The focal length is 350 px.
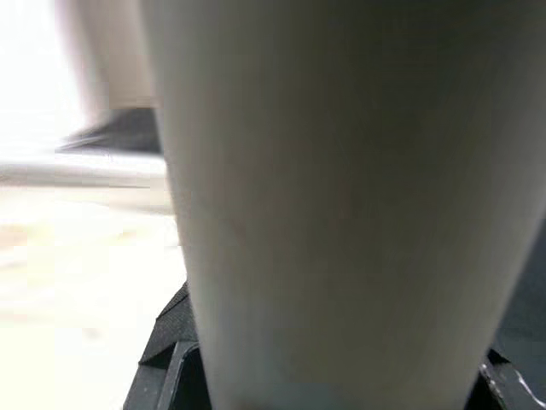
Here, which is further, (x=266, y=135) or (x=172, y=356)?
(x=172, y=356)

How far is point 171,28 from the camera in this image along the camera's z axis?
1.67 inches

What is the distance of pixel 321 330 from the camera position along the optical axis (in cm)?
5.1

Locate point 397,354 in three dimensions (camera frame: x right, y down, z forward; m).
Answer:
(0.019, 0.024, 0.053)

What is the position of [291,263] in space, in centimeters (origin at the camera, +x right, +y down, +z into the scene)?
(0.2, 0.9, 4.7)

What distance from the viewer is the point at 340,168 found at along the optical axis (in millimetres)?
41

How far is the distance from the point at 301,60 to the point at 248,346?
44 mm

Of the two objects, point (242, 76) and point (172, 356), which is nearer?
point (242, 76)

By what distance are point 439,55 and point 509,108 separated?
0.012 meters

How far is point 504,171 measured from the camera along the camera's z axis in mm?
44

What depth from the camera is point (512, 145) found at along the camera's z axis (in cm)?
4.3

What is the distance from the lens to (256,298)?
2.03 inches

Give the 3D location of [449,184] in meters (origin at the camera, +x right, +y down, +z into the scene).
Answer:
(0.022, -0.002, 0.043)

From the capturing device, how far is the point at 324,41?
3.7 centimetres

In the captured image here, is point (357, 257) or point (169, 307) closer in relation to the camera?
point (357, 257)

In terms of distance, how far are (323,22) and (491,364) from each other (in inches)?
2.63

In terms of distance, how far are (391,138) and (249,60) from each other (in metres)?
0.019

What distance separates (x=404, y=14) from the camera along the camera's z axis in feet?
0.120

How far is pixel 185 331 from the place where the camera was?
65 mm

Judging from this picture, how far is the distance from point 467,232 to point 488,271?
0.037 feet

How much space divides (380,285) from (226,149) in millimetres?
28
